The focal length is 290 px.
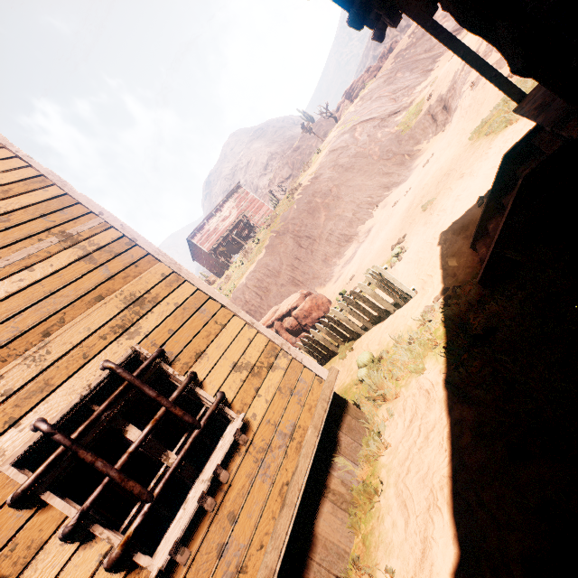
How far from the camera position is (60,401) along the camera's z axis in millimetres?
2707

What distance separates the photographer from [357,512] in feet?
11.4

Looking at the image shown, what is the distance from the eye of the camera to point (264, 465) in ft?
10.6

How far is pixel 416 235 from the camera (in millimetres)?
8406

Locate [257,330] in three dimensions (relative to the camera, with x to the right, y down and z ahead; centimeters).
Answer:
(-46, 60, 425)

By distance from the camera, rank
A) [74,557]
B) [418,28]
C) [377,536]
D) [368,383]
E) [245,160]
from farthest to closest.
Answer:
[245,160], [418,28], [368,383], [377,536], [74,557]

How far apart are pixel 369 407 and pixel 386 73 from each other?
31.5m

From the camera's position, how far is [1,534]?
2098 millimetres

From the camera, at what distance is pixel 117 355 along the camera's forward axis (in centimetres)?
317

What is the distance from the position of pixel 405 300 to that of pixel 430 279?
648mm

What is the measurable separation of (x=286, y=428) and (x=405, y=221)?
920 centimetres

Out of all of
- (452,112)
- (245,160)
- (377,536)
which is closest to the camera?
(377,536)

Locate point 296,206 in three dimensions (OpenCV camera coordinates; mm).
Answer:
(557, -6000, 20984)

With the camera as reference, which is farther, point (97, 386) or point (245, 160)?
point (245, 160)

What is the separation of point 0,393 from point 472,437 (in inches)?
172

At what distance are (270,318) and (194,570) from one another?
11.0m

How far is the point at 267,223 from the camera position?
22172mm

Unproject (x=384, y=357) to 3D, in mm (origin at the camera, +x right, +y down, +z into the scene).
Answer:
(1763, 1262, 5348)

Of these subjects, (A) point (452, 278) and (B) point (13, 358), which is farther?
(A) point (452, 278)

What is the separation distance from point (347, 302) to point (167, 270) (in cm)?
405

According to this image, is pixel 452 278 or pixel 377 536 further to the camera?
pixel 452 278

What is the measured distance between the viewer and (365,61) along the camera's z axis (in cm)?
6919

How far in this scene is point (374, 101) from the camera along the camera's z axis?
2375 cm
